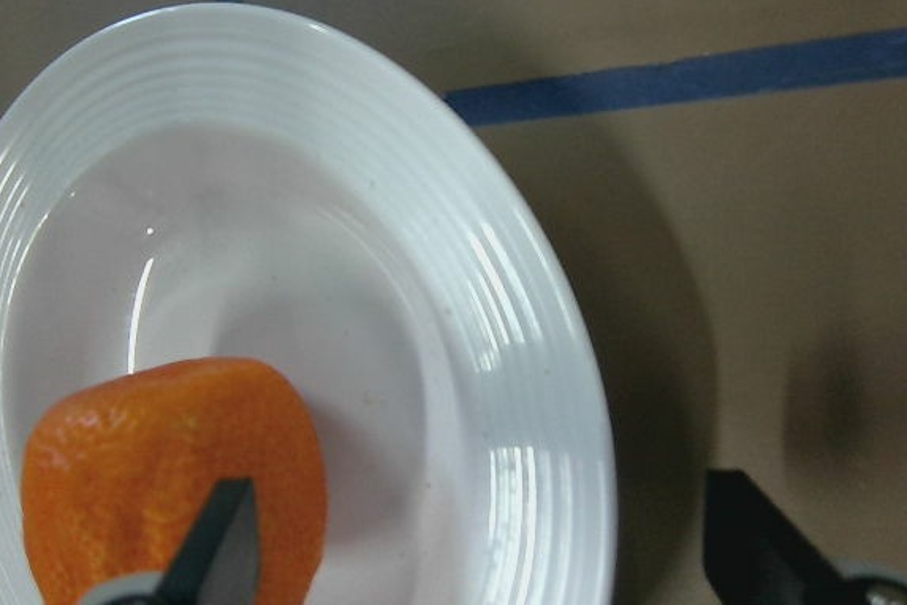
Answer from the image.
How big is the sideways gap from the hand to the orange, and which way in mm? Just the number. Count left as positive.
77
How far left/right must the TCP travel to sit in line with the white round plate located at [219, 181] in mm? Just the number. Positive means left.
68
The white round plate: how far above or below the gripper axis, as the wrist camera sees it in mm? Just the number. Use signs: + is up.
64
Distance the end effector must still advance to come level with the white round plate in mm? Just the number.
53
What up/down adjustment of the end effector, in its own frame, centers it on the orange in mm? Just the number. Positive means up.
6
